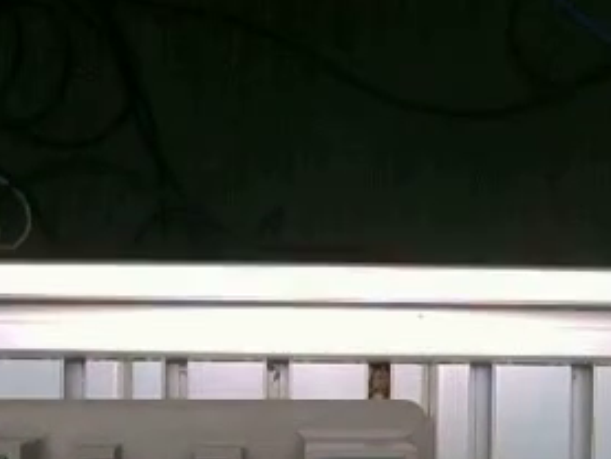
real distance the spot at (208, 155) to the spot at (426, 246) - 12.3 inches
viewer distance to the spot at (541, 56) - 46.7 inches
straight-line distance the spot at (486, 107) to the spot at (60, 201) - 22.7 inches
the spot at (486, 107) camera depth - 46.4 inches
viewer distance to the spot at (290, 243) - 45.9 inches
estimated depth of the spot at (208, 155) - 46.5 inches
the spot at (541, 56) → the spot at (318, 76) length - 11.6 inches
